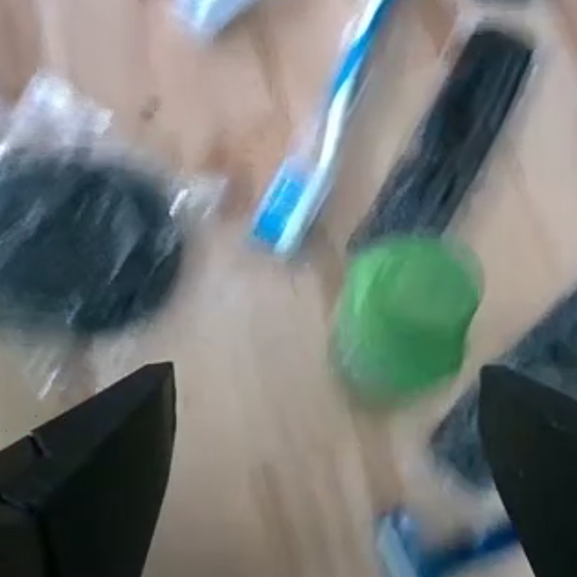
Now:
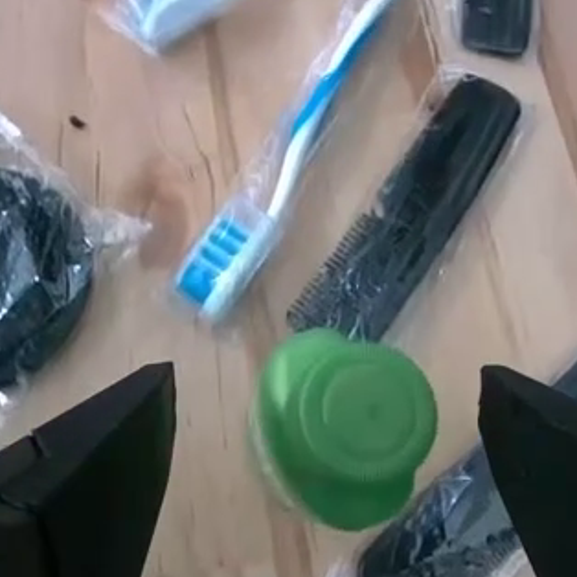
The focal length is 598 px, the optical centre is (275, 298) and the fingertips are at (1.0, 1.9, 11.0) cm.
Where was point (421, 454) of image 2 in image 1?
[468, 317]
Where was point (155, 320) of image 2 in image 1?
[238, 262]
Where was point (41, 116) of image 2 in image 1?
[121, 106]
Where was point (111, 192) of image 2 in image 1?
[188, 162]
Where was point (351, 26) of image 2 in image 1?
out of view
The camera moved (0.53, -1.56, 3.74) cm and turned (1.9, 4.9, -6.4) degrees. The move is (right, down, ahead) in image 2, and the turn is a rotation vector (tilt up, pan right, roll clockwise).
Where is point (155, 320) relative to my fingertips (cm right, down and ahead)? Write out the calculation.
In image 1: (238, 262)
Lens distortion: small
Without the rotation = (238, 262) rotated by (-1.9, -4.9, 6.4) degrees = (190, 275)
Shift in y = 275 - 320 = -45 px
Pixels from centre = 275 - 298 = -23 px
Depth = (focal length * move down - pixels from centre * move ahead) / shift = (598 * (-1.56) - (-23) * 3.74) / (-45) = (-932.88 - (-86.02)) / (-45) = -846.86 / (-45) = 18.8 cm
Right of the camera = (x - centre x) * depth / focal length = (155 - 275) * 18.8 / 598 = -3.8 cm
Down from the camera = (y - centre y) * depth / focal length = (320 - 298) * 18.8 / 598 = 0.7 cm
Offset = (right, down, depth) - fingertips = (-3.8, 0.7, 18.8) - (1.0, 1.9, 11.0) = (-4.8, -1.2, 7.8) cm
Between the fingers? no
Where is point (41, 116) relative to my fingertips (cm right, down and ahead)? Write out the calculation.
In image 1: (121, 106)
Lens distortion: small
Without the rotation = (121, 106) rotated by (-1.9, -4.9, 6.4) degrees = (89, 104)
Shift in x = 89 - 41 = 48 px
Pixels from centre = 89 - 275 = -186 px
Depth = (focal length * move right - pixels from centre * move ahead) / shift = (598 * 0.53 - (-186) * 3.74) / 48 = (316.94 - (-695.64)) / 48 = 1012.58 / 48 = 21.1 cm
Right of the camera = (x - centre x) * depth / focal length = (41 - 275) * 21.1 / 598 = -8.3 cm
Down from the camera = (y - centre y) * depth / focal length = (116 - 298) * 21.1 / 598 = -6.4 cm
Offset = (right, down, depth) - fingertips = (-8.3, -6.4, 21.1) - (1.0, 1.9, 11.0) = (-9.3, -8.3, 10.1) cm
Between the fingers? no
